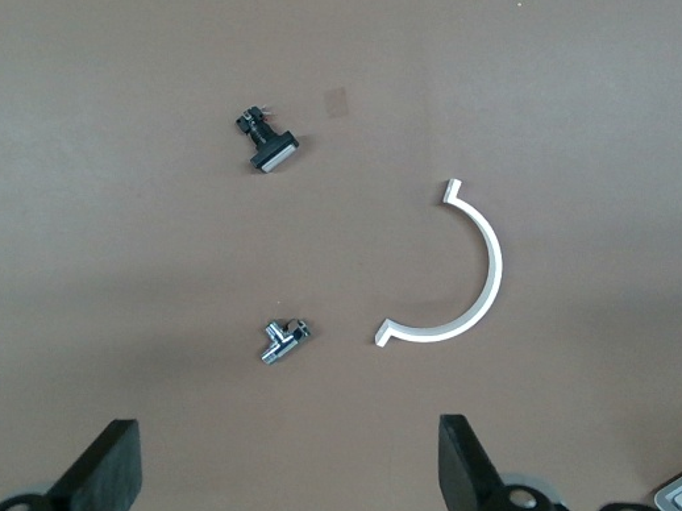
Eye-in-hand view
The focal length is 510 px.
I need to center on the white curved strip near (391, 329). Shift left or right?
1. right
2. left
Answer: 1.
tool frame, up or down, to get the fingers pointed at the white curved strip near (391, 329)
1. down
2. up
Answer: 1.
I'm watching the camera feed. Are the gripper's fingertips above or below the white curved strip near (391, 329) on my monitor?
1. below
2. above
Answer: 1.
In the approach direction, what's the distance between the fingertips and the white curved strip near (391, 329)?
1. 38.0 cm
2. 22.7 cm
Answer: 1.
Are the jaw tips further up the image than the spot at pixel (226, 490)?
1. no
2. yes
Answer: 2.
